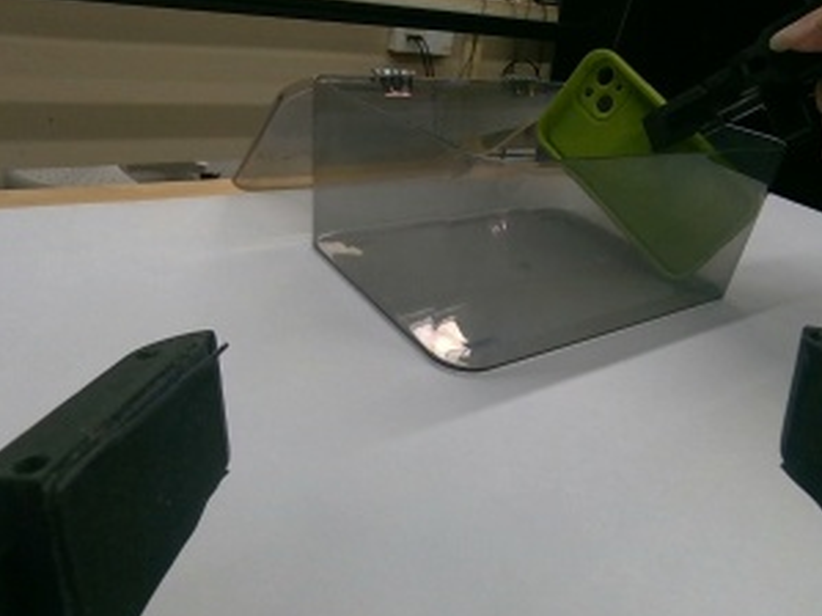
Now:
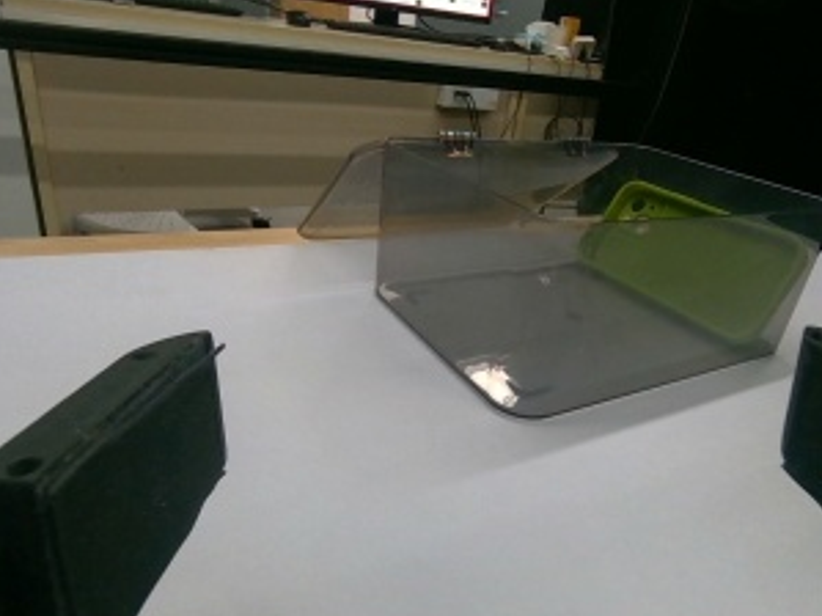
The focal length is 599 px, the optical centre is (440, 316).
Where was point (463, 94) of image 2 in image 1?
[415, 38]
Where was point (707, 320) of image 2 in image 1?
[654, 265]
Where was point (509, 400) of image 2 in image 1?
[452, 353]
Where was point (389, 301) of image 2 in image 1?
[327, 253]
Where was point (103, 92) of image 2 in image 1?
[22, 35]
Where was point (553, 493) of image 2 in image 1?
[493, 449]
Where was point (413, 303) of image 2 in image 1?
[353, 256]
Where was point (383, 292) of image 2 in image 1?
[321, 245]
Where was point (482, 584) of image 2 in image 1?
[414, 547]
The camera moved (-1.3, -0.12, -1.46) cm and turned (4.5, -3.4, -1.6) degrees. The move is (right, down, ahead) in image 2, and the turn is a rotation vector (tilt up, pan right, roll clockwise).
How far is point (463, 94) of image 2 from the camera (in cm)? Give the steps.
In image 1: (415, 38)
Lens distortion: small
With the camera's turn undone = (415, 38) rotated by (-4.5, 3.4, 1.6) degrees = (458, 93)
Shift in x = 458 - 463 = -5 px, too small to triangulate
Estimated depth ≈ 155.6 cm
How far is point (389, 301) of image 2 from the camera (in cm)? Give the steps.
In image 1: (327, 253)
Lens distortion: small
With the camera's turn undone = (327, 253) rotated by (-4.5, 3.4, 1.6) degrees = (365, 298)
Shift in x = 365 - 389 = -24 px
Pixels from centre = 365 - 440 = -75 px
Depth = (focal length × move right - pixels from centre × move ahead) / shift = (599 × (-1.3) - (-75) × (-1.46)) / (-24) = (-778.7 - 109.5) / (-24) = -888.2 / (-24) = 37.0 cm
